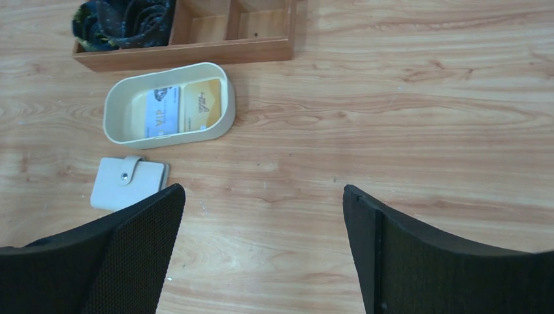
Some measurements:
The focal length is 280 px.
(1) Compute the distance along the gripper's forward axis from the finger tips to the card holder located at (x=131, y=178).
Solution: 0.149 meters
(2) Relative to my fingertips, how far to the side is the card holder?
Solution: 0.197 meters left
